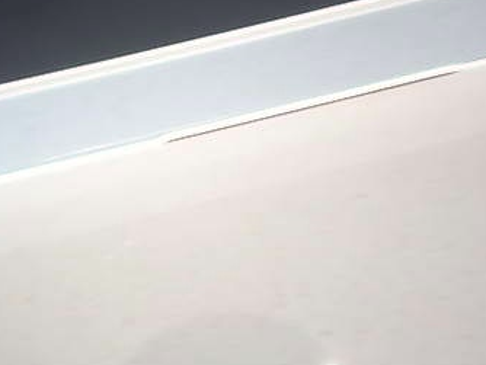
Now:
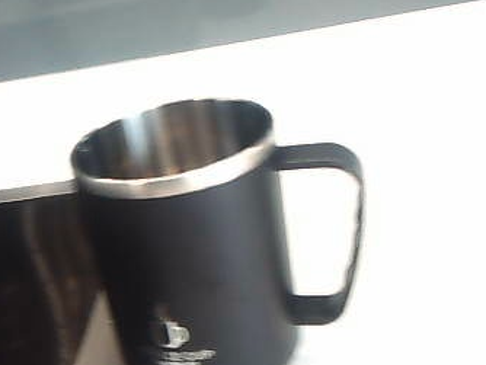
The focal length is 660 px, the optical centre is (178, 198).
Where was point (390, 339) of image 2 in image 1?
out of view
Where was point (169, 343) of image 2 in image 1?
out of view
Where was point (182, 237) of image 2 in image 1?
out of view
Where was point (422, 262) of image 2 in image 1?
out of view
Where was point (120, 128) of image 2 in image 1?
out of view
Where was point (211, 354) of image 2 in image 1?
out of view
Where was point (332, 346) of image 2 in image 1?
out of view
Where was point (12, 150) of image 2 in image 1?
out of view
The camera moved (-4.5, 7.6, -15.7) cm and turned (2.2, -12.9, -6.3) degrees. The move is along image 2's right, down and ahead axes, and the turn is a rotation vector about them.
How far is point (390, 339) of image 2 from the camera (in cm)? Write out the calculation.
Same point in image 1: out of view, so can't triangulate
Depth by eye ≈ 29.5 cm
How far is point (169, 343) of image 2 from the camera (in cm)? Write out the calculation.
Same point in image 1: out of view, so can't triangulate
Depth by eye ≈ 25.8 cm
